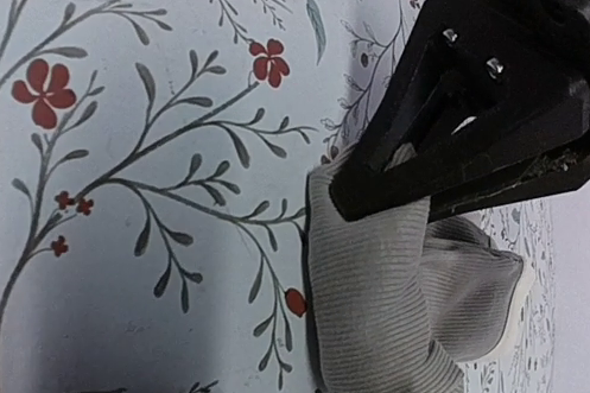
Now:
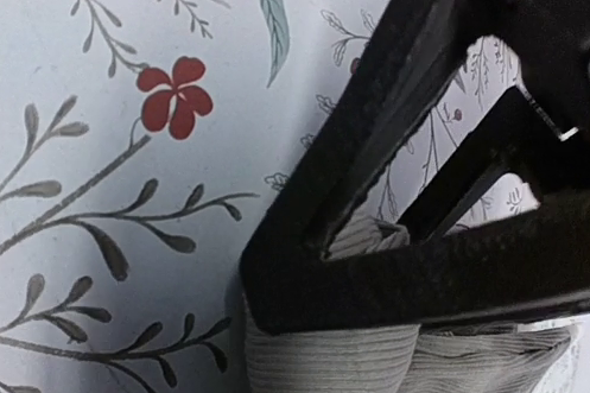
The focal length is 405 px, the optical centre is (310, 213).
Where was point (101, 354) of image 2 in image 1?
[233, 217]
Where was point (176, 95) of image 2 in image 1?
[270, 61]
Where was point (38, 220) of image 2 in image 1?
[199, 119]
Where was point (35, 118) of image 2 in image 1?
[195, 58]
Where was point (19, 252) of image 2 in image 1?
[187, 137]
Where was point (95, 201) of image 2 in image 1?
[231, 114]
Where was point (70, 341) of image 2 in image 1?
[215, 203]
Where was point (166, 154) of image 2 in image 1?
[268, 95]
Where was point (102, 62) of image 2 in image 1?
[229, 33]
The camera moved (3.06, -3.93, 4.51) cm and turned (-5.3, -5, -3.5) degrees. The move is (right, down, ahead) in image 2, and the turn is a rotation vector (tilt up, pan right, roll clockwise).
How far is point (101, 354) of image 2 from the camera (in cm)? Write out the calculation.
In image 1: (233, 217)
Lens distortion: too large to triangulate
Depth by eye ≈ 7.1 cm
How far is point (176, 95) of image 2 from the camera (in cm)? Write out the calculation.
In image 1: (270, 61)
Lens distortion: too large to triangulate
Depth by eye ≈ 8.3 cm
